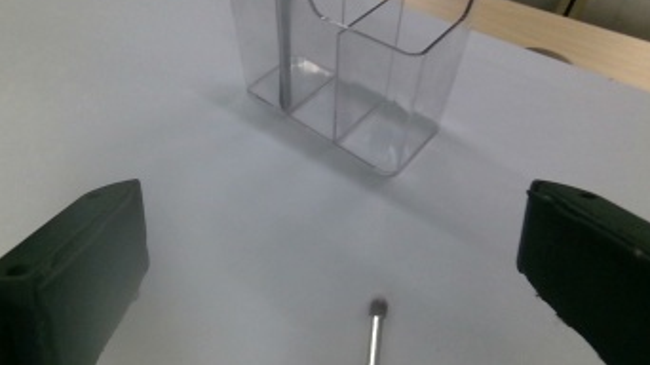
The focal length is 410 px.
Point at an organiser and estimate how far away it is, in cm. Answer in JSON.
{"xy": [354, 27], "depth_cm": 20.4}
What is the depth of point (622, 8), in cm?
117.5
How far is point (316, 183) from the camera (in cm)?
24.1
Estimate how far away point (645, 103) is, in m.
0.270
